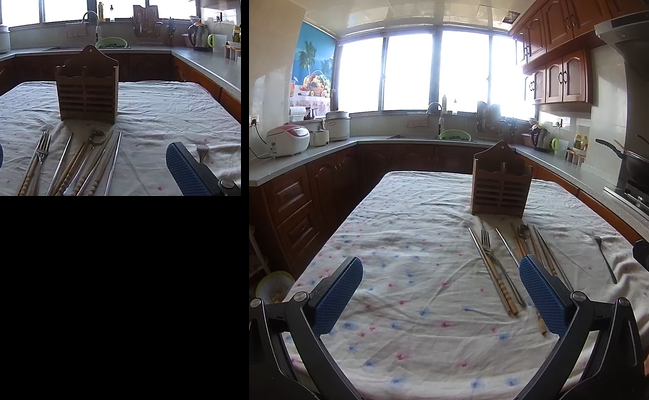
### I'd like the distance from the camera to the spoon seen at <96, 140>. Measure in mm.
394

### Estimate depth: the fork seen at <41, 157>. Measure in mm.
333

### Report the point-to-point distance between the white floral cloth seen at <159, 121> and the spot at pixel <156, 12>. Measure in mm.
1737

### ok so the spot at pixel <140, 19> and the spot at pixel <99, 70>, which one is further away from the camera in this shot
spot at pixel <140, 19>

